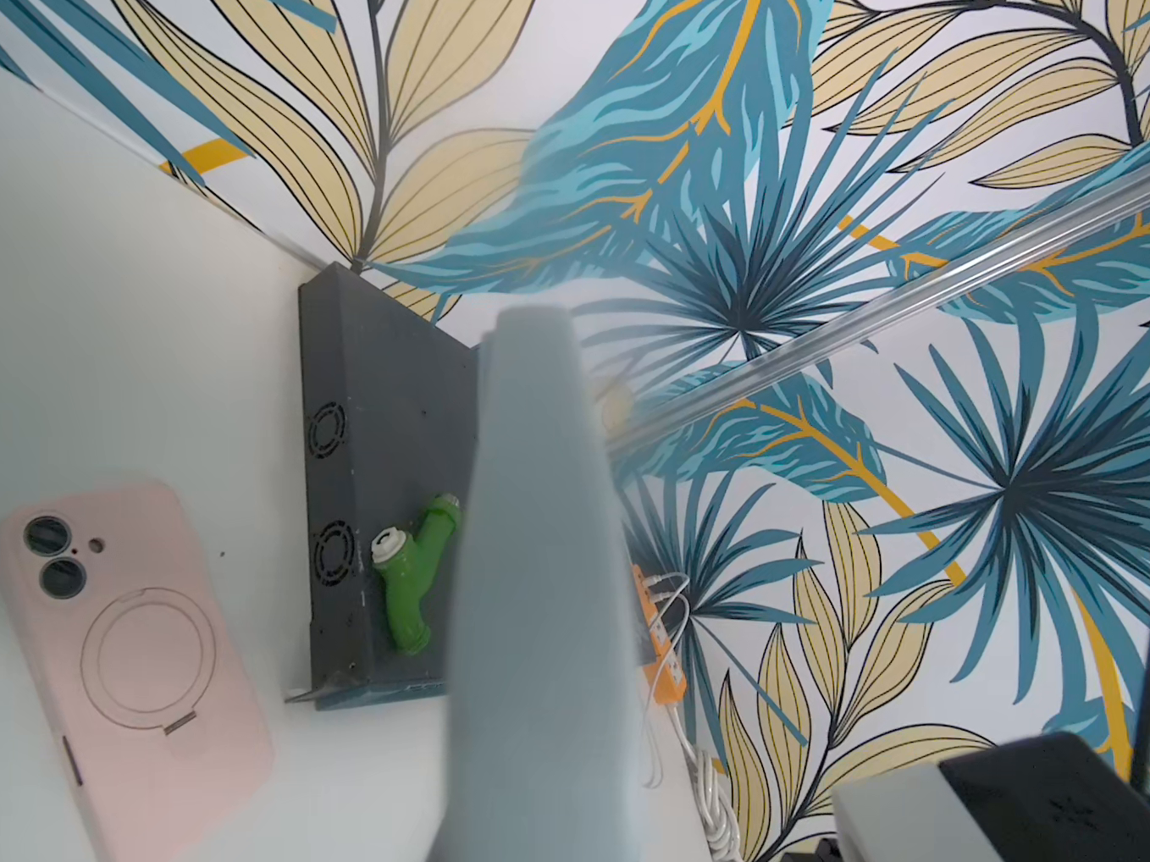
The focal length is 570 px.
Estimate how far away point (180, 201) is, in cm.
38.3
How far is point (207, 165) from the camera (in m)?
0.41
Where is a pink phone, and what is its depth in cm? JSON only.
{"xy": [152, 710], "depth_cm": 24.6}
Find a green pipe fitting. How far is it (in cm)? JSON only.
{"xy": [406, 559], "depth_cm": 33.4}
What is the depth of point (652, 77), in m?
0.44
